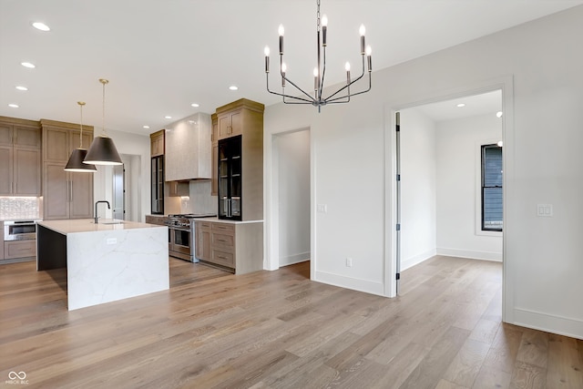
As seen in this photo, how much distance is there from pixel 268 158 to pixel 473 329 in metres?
3.69

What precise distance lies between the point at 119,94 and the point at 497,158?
6.79 metres

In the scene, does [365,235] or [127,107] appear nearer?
[365,235]

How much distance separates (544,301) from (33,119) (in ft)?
27.9

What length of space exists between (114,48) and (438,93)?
3525 millimetres

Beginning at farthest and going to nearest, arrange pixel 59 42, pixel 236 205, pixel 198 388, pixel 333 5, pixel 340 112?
pixel 236 205 > pixel 340 112 > pixel 59 42 > pixel 333 5 > pixel 198 388

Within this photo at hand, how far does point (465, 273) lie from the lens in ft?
16.0

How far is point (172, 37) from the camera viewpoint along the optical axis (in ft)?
9.93

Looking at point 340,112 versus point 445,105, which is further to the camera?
point 445,105

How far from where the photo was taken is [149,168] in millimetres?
7605

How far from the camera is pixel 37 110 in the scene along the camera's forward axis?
17.9 feet

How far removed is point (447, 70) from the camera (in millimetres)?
3285

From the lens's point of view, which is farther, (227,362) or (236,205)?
(236,205)

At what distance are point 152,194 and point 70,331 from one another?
194 inches

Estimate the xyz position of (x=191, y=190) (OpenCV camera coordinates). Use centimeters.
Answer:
(-228, -8, 697)

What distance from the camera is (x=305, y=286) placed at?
13.8 ft

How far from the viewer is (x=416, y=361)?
7.48 ft

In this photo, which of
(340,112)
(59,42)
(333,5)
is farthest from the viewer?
(340,112)

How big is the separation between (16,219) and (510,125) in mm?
8182

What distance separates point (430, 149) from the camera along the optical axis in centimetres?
626

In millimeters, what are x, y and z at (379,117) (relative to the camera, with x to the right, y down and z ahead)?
(1101, -958, 3816)

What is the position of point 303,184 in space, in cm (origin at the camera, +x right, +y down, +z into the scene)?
(24, -19, 590)

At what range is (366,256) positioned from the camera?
3.95m
